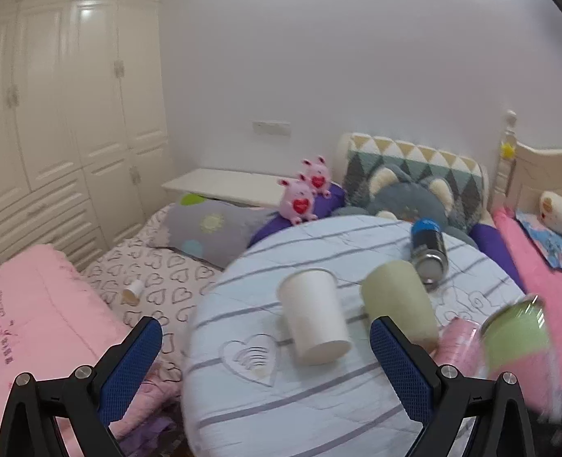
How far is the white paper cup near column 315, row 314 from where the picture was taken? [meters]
0.238 m
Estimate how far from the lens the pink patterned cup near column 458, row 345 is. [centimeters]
18.9 cm
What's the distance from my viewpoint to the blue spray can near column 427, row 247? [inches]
13.3 in
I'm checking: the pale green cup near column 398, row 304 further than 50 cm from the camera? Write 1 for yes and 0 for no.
0
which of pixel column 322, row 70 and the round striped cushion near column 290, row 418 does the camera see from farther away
Pixel column 322, row 70
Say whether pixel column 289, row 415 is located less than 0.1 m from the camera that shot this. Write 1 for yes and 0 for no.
0
